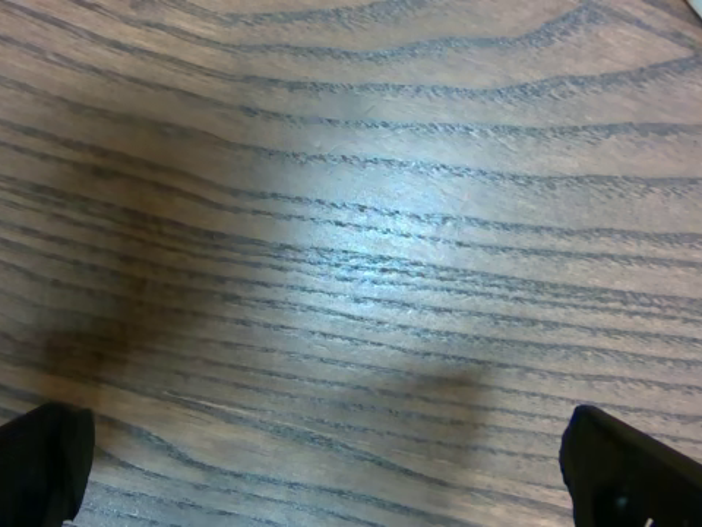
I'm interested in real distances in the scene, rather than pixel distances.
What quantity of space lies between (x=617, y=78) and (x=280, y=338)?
0.352ft

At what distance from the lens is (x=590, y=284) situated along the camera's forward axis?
0.421 feet

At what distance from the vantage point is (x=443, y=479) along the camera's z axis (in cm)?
12.3

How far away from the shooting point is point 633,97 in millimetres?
127

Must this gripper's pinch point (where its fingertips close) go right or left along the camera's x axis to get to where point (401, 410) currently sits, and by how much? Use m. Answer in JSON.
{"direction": "right", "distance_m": 0.022}

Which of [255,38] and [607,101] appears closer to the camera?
[255,38]

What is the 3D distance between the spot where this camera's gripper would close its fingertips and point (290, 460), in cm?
2.5

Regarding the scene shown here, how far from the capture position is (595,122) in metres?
0.13

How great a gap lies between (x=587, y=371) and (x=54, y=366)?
0.13m

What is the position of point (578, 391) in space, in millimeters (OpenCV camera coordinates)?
(59, 34, 130)

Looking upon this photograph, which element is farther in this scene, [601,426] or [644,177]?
[644,177]

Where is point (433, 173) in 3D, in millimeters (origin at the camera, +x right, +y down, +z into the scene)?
(20, -22, 117)

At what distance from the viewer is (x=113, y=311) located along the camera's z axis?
103mm

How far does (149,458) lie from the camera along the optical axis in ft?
0.35

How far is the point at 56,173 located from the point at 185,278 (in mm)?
36

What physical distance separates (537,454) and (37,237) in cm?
13.4

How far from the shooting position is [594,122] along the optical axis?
125mm

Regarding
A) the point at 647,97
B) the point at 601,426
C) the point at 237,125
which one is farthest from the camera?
the point at 647,97

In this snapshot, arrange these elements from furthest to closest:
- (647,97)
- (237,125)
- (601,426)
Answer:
1. (647,97)
2. (237,125)
3. (601,426)

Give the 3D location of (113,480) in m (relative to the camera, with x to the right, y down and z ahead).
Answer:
(-0.056, 0.051, 0.106)

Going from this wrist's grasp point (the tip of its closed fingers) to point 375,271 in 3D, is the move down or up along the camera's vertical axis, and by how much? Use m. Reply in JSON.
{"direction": "up", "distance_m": 0.032}

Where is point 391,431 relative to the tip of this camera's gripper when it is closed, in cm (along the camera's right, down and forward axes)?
(1.9, 0.8, 2.5)

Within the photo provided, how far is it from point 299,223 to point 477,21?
0.213ft

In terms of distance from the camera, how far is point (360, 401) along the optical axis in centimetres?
11.7

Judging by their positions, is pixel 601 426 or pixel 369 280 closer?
pixel 601 426

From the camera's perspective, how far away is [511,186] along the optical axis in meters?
0.12

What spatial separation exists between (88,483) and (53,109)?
0.09m
